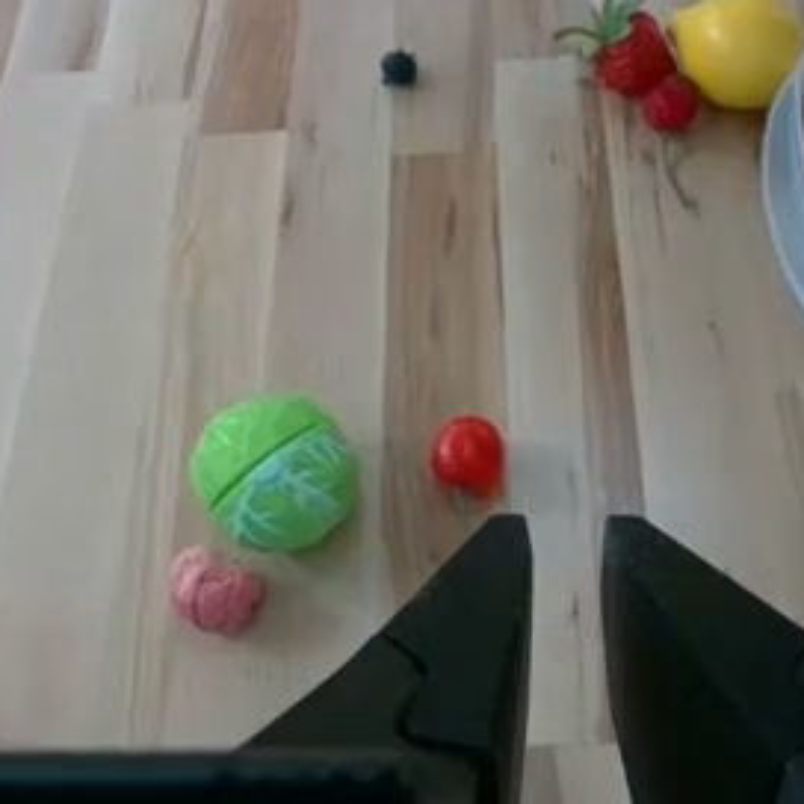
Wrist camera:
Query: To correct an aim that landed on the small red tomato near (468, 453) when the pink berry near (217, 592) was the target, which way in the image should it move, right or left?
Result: Left.
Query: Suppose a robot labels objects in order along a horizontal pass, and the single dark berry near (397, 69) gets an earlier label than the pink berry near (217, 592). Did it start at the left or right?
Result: Right.
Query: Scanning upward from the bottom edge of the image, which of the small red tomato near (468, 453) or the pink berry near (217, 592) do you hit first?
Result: The pink berry.
